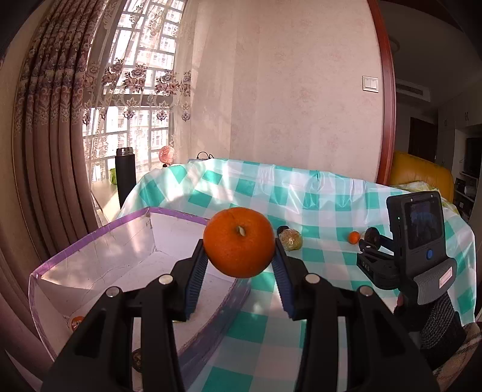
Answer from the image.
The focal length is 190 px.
Q: Estimate the round orange fruit at pixel x=238, y=238's real width, not how big it looks in the image.
A: About 4.0 centimeters
Q: What's the range from the camera to the round orange fruit at pixel x=238, y=238?
A: About 9.8 centimeters
